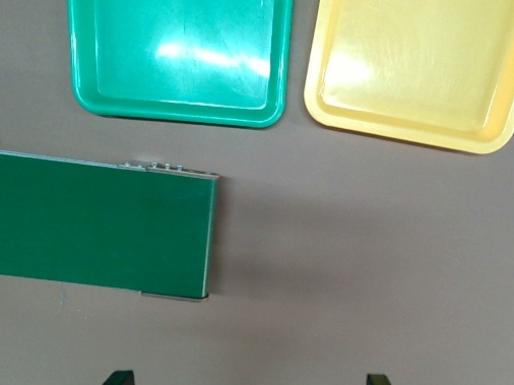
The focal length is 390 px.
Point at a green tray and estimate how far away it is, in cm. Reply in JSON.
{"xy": [201, 58], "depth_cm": 47.8}
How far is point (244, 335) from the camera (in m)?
0.588
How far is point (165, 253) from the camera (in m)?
0.477
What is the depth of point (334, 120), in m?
0.479
